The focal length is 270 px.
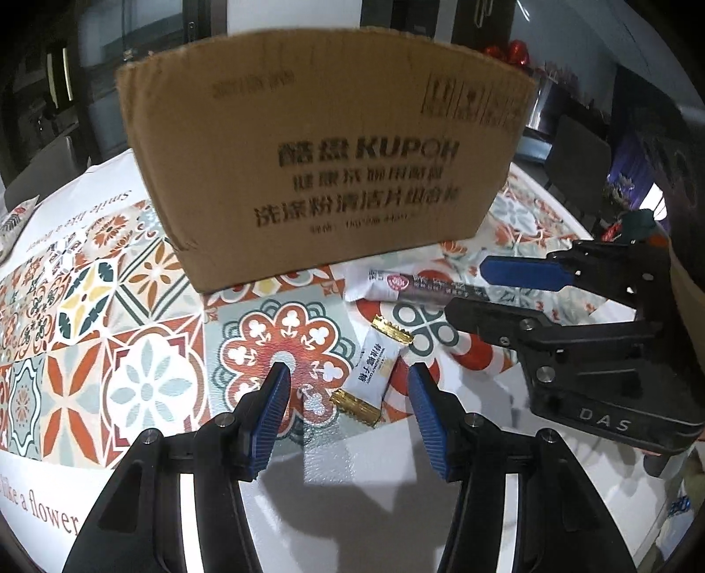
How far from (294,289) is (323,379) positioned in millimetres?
65

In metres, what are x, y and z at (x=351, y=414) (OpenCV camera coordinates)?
(0.001, 0.059, 0.132)

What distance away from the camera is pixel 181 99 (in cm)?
7.0

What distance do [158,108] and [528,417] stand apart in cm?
25.2

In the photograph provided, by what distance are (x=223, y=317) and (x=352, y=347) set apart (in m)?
0.084

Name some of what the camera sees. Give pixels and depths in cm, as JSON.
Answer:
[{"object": "brown cardboard box", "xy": [326, 176], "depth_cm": 13.0}, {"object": "tablecloth", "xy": [132, 353], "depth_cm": 13.9}]

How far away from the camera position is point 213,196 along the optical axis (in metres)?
0.114

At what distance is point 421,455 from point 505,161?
19.9cm

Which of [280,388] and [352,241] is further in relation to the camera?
[352,241]

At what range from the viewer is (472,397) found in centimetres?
14.1

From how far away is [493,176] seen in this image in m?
0.165

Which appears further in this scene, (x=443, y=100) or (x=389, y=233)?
(x=389, y=233)

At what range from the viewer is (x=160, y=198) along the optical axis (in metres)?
0.101

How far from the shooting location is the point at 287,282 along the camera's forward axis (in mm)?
182

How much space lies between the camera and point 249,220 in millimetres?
135

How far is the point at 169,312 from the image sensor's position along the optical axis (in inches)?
6.29

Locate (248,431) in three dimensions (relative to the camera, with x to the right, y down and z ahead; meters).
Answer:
(-0.032, 0.041, 0.074)

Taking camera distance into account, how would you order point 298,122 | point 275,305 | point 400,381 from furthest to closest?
1. point 275,305
2. point 400,381
3. point 298,122
